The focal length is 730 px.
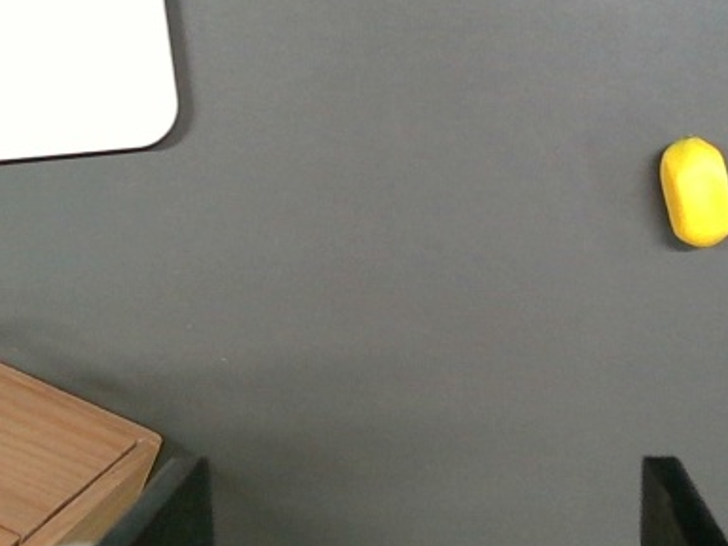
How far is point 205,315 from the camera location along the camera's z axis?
614 mm

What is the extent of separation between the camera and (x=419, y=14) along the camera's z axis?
543mm

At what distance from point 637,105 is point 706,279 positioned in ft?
0.490

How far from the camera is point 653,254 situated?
554 mm

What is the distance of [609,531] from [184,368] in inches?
14.84

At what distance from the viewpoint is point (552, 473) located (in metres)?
0.601

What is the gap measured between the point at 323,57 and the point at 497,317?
24.5cm

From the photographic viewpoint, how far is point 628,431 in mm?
585

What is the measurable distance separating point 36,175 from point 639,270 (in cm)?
48.4

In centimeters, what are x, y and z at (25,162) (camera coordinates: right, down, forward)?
(-26.5, -8.9, 61.1)

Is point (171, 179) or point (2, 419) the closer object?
point (2, 419)

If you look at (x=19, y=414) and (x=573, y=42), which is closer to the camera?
(x=573, y=42)

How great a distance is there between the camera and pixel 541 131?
54.8 cm

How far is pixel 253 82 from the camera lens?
0.572 meters

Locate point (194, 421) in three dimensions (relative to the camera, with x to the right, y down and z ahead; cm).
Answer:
(-13.7, 12.1, 63.3)

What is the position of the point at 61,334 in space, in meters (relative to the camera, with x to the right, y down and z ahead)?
(-0.243, 0.049, 0.634)

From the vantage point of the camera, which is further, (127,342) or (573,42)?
(127,342)

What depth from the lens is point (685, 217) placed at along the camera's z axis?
20.00 inches

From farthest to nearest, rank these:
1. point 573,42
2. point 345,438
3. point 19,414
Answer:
point 345,438 → point 19,414 → point 573,42

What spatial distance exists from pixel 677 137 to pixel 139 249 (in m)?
0.434

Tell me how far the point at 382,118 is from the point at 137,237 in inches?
8.58

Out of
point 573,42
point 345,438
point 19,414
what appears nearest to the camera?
point 573,42

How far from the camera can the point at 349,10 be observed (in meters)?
0.550
